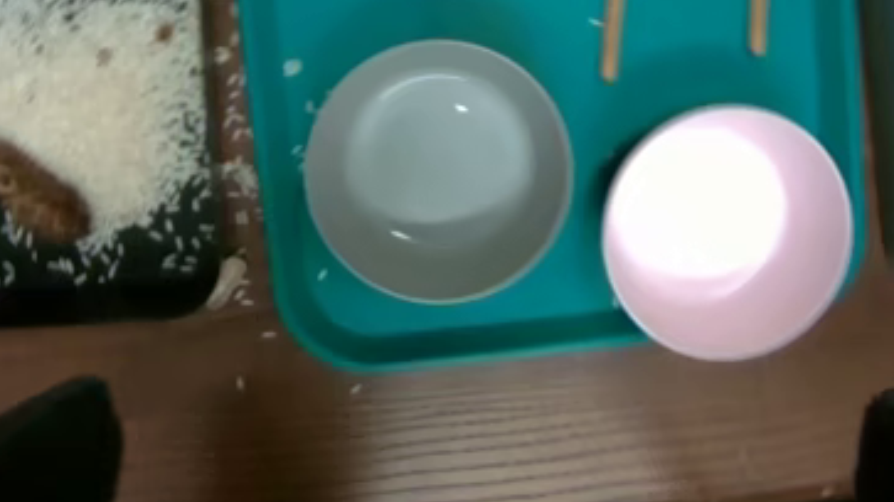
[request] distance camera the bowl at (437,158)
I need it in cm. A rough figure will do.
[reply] Looks like 40 cm.
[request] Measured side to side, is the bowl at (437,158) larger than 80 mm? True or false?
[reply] true
